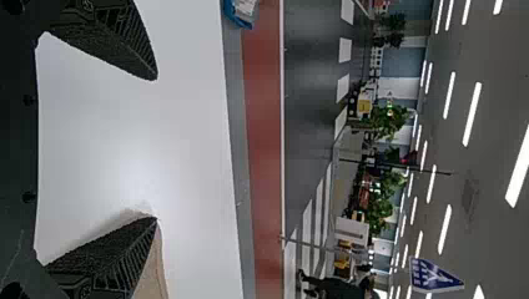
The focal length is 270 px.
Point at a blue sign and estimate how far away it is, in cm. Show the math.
Pixel: (432, 279)
Endpoints: (411, 275), (453, 275)
Size in pixels = 453 - 411 = 42 px
True size ≈ 43.1 cm
Depth = focal length * true size / size in pixels = 270 * 43.1 / 42 = 277.1 cm
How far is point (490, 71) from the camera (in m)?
4.65
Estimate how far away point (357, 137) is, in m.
9.35
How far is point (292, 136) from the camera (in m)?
3.66
